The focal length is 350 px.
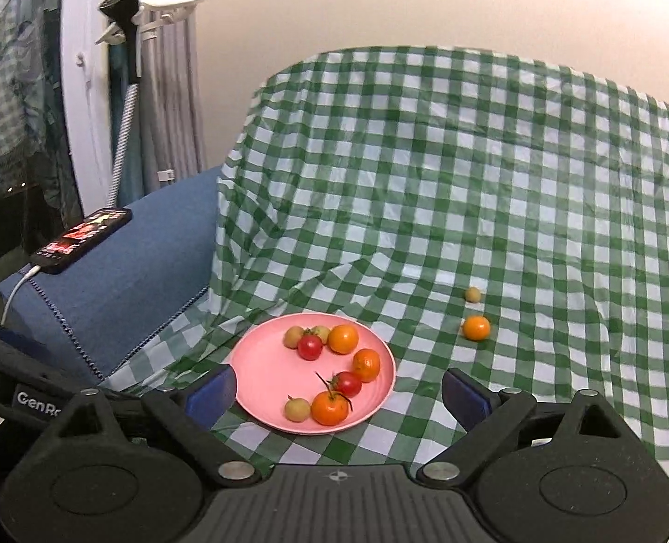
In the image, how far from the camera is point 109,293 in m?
0.337

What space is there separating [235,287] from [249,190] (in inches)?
7.65

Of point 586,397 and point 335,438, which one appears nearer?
point 586,397

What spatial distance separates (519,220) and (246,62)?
2.681ft

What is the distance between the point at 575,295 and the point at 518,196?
0.197 metres

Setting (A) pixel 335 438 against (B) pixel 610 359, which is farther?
(B) pixel 610 359

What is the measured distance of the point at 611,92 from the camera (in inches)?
17.76

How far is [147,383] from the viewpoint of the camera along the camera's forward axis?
331mm

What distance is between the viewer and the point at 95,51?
62.6 centimetres

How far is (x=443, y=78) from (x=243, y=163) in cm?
42.0

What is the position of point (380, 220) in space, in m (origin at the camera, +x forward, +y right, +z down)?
(0.613, 0.082, -0.091)

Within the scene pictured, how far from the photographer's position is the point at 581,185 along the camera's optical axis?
1.604 ft

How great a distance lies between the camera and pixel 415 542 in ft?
0.123

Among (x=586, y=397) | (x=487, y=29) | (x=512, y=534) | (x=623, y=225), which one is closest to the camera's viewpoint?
(x=512, y=534)

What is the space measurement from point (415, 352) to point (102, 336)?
1.213 feet

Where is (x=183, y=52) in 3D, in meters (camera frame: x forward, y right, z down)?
(0.838, -0.464, -0.680)

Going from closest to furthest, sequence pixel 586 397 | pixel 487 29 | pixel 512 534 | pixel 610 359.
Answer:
pixel 512 534
pixel 586 397
pixel 610 359
pixel 487 29

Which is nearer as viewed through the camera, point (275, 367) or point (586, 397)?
point (586, 397)

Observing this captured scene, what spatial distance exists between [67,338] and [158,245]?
0.609 feet

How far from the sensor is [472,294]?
49.9cm

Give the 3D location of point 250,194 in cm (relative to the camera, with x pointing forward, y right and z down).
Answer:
(59.6, -14.9, -13.7)

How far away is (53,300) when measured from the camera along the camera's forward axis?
267 mm

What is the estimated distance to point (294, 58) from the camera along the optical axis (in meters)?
0.779
